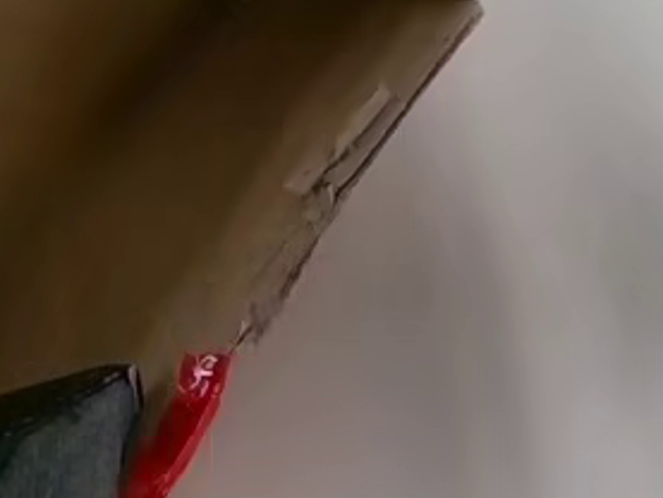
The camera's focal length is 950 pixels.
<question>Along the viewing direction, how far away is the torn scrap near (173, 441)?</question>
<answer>It's roughly 9.6 centimetres from the lens.</answer>
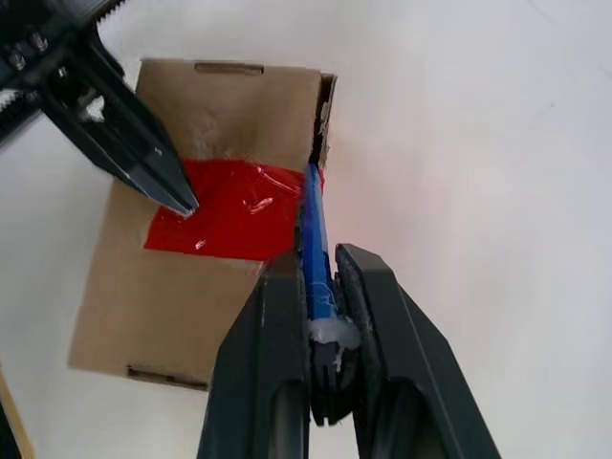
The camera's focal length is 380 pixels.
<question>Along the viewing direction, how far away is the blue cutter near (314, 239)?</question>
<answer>It's roughly 9.7 centimetres from the lens.</answer>
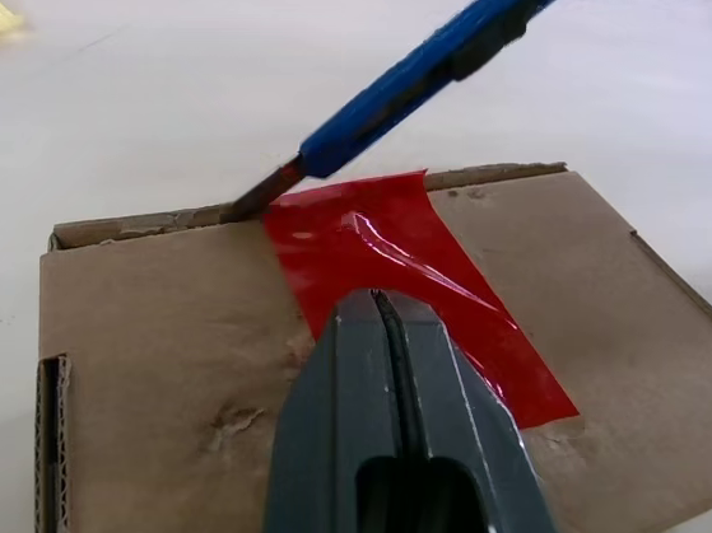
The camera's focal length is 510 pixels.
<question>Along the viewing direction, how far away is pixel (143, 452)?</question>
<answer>It's roughly 8.6 centimetres from the lens.</answer>
